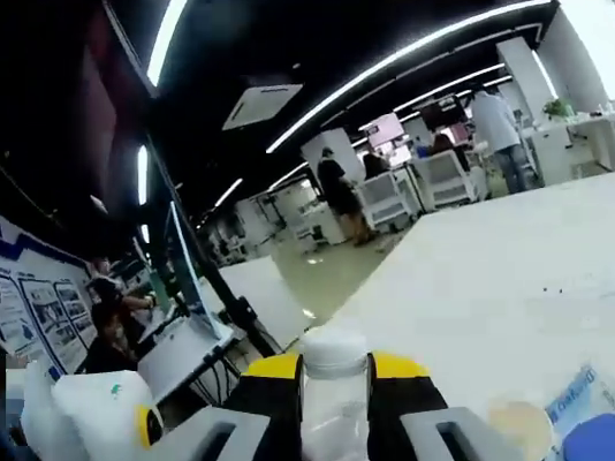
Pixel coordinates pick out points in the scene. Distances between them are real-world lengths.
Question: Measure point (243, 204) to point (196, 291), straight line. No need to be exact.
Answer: The direct distance between point (243, 204) and point (196, 291) works out to 4.7 m.

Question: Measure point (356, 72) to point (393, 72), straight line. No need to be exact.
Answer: The direct distance between point (356, 72) and point (393, 72) works out to 1.2 m.

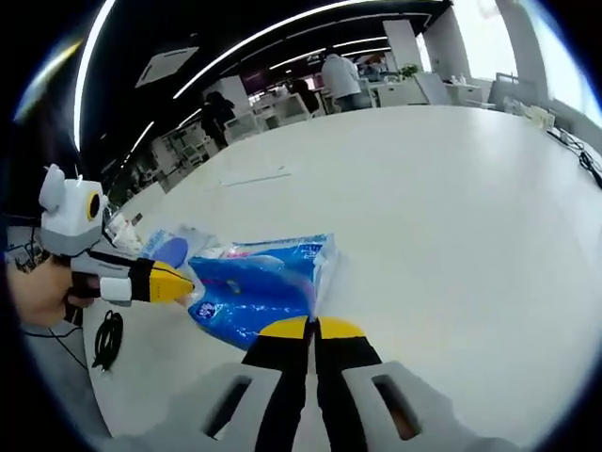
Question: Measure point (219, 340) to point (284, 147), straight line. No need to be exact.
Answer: The direct distance between point (219, 340) and point (284, 147) works out to 0.5 m.

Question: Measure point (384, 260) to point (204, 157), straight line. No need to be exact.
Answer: The direct distance between point (384, 260) and point (204, 157) works out to 4.9 m.

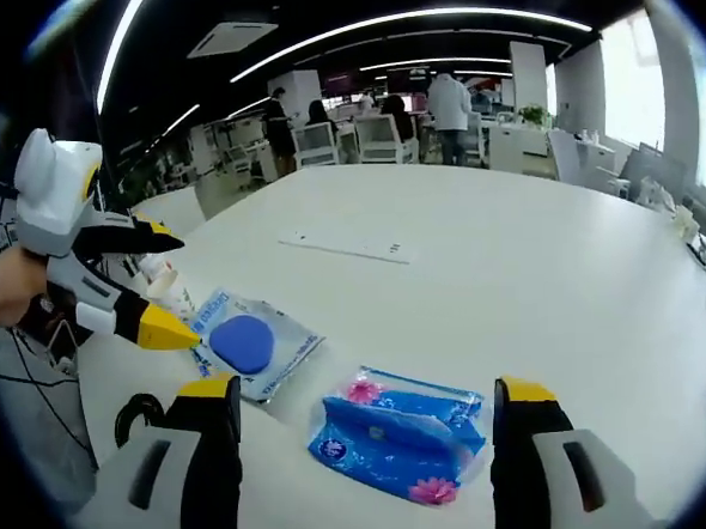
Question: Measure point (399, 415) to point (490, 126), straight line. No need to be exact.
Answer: The direct distance between point (399, 415) and point (490, 126) works out to 2.9 m.

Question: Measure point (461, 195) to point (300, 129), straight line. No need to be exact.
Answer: The direct distance between point (461, 195) and point (300, 129) works out to 2.5 m.

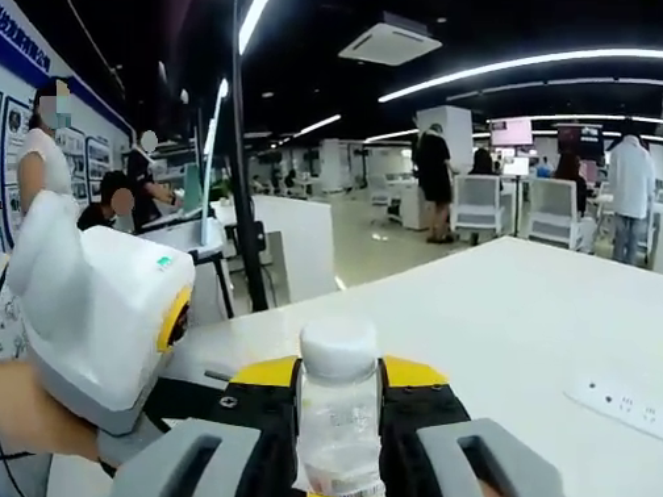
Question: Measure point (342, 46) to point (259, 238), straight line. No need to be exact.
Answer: The direct distance between point (342, 46) and point (259, 238) works out to 3.0 m.

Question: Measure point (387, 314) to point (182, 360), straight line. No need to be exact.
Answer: The direct distance between point (387, 314) and point (182, 360) works out to 0.3 m.

